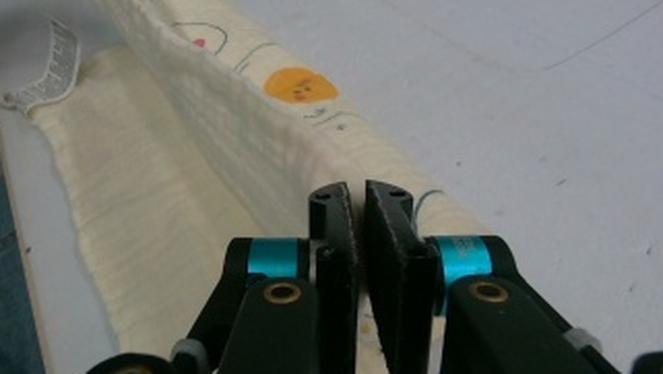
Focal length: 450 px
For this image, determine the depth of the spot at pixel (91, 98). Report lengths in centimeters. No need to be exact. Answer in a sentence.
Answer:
The camera sees the spot at pixel (91, 98) at a depth of 29 centimeters.
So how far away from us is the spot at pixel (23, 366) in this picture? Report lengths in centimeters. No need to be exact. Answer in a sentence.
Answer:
The spot at pixel (23, 366) has a depth from the camera of 32 centimeters.
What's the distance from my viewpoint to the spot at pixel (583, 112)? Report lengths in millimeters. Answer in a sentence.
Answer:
Along the camera's viewing axis, the spot at pixel (583, 112) is 230 millimeters out.
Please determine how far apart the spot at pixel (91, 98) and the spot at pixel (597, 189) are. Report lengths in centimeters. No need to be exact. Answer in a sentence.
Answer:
The estimated distance from the spot at pixel (597, 189) to the spot at pixel (91, 98) is 29 centimeters.
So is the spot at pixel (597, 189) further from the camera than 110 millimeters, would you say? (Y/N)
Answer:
Y
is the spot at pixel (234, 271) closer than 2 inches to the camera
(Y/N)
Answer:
N
